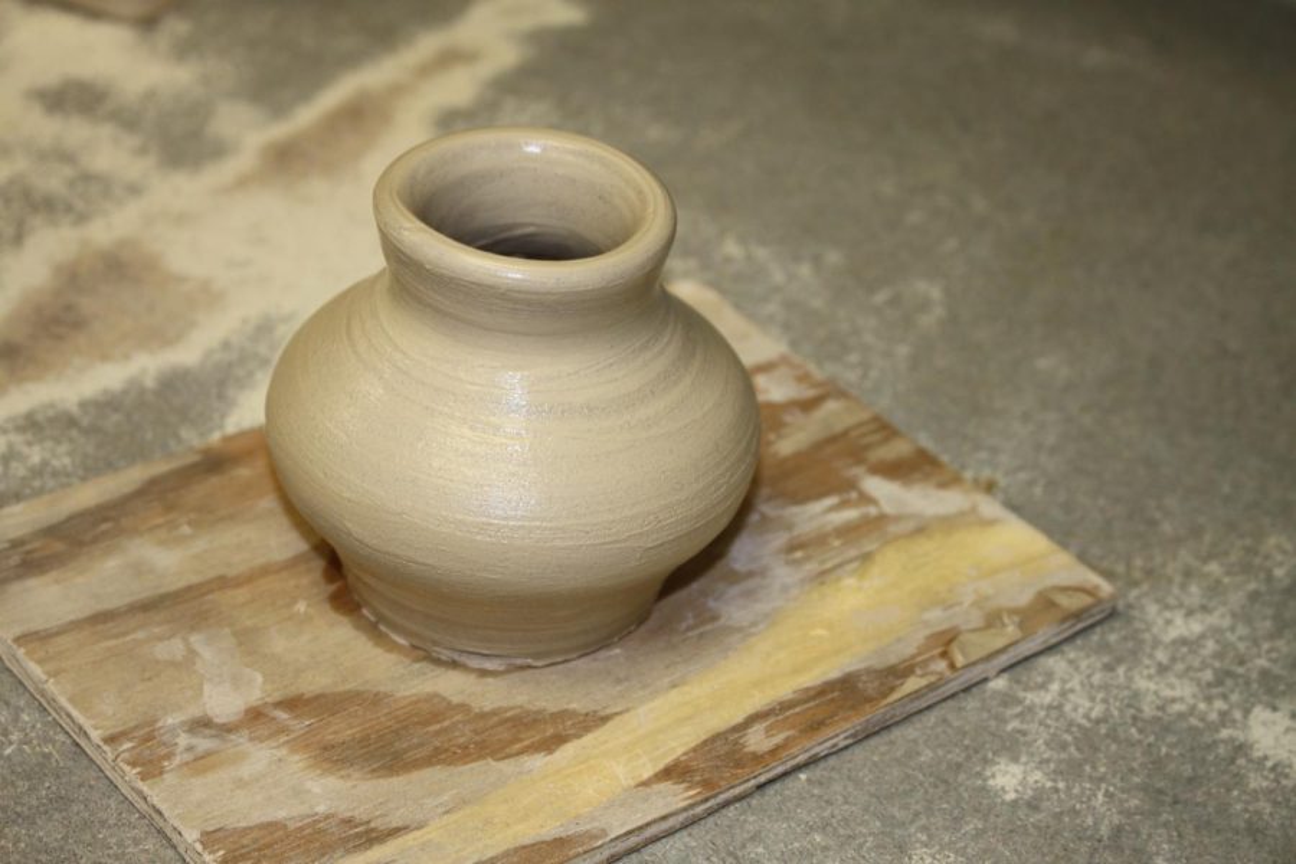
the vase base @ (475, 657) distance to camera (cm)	75.0
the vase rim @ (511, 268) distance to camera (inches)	26.6
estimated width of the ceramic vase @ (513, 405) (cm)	13.8
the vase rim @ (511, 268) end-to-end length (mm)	85
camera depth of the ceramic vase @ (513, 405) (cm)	69.6
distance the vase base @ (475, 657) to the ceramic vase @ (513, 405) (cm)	9.4
